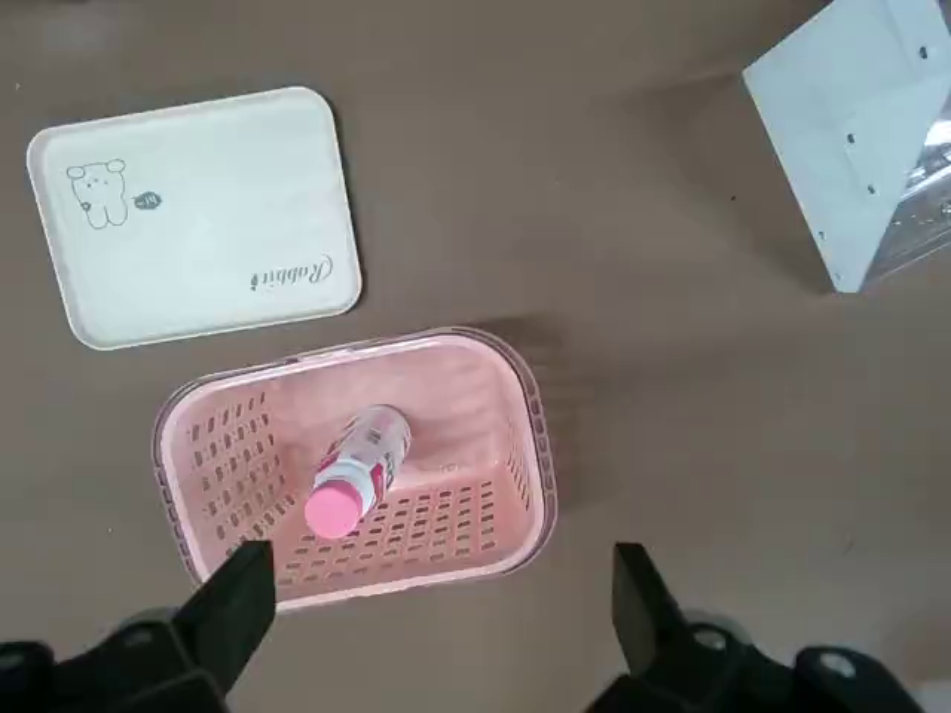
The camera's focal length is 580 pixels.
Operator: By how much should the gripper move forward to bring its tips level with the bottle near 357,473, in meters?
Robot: 0.270
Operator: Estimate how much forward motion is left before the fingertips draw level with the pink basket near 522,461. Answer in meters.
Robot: 0.309
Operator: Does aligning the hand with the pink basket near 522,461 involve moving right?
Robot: Yes.
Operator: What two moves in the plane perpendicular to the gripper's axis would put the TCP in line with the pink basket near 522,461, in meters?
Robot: right 0.039 and down 0.067
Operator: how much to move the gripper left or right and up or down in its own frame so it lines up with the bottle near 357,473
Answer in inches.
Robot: left 3.4 and down 2.6
